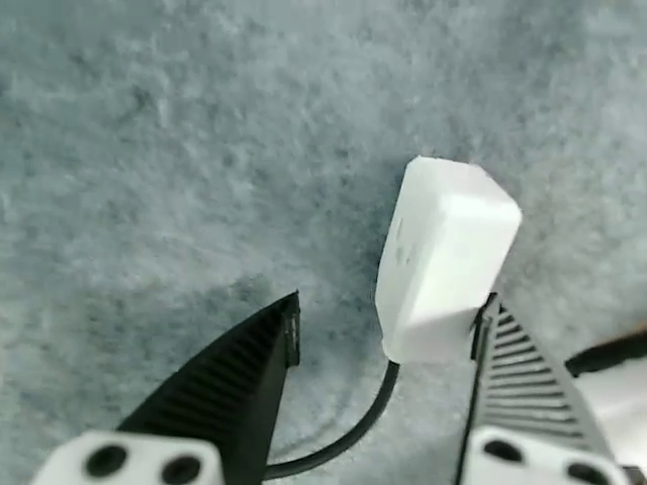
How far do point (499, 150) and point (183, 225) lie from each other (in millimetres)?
87

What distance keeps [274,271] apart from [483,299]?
58mm

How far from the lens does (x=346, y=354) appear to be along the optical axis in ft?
0.499

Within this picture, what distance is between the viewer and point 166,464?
0.230ft

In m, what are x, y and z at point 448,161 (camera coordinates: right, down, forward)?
(0.032, -0.021, 0.117)

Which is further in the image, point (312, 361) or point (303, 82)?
point (312, 361)

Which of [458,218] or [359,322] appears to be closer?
[458,218]

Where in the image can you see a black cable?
[344, 445]

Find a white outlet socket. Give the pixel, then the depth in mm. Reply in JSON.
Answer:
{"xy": [445, 253], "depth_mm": 102}

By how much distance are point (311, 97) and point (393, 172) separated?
2.9cm

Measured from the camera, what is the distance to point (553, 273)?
14.2cm

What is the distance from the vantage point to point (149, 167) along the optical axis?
0.376ft

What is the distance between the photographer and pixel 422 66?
107 mm

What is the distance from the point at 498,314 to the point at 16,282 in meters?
0.129

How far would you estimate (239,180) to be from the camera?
0.389 ft

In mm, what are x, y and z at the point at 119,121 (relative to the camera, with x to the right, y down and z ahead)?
(-48, -29, 108)

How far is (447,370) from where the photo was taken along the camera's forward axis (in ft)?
0.516

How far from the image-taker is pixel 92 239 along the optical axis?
0.124 m

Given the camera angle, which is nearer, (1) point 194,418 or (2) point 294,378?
(1) point 194,418
